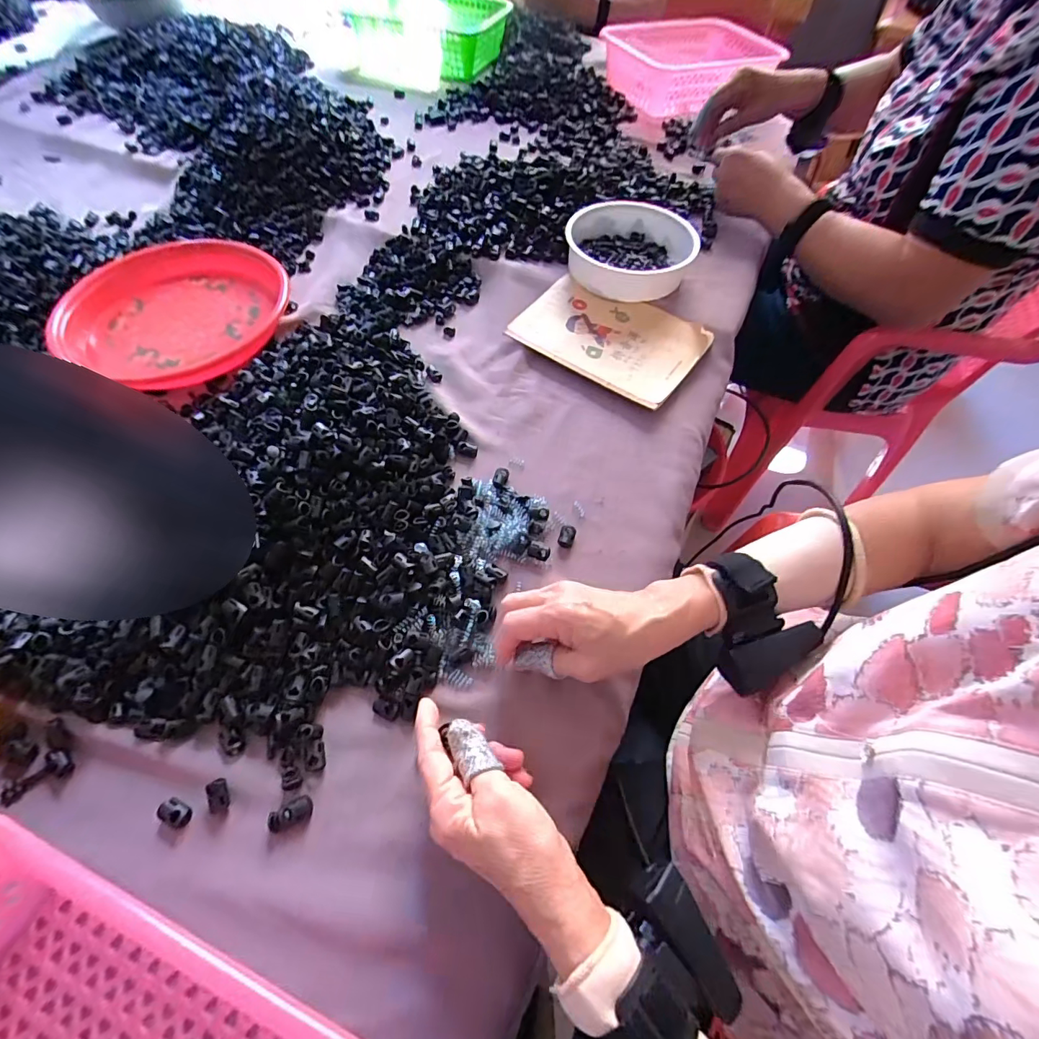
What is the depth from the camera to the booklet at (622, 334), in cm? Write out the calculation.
Edges: (536, 299), (688, 375)
Actual size across the line of sight ≈ 20.3 cm
Size in pixels = √((688 − 536)² + (375 − 299)²) = 170 px
Focal length ≈ 470 px
Distance from the camera = focal length × actual size / size in pixels = 470 × 20.3 / 170 = 56.1 cm
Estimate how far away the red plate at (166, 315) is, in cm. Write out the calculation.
Edges: (45, 339), (289, 295)
Actual size across the line of sight ≈ 29.4 cm
Size in pixels = √((289 − 45)² + (339 − 295)²) = 248 px
Distance from the camera = focal length × actual size / size in pixels = 470 × 29.4 / 248 = 55.7 cm
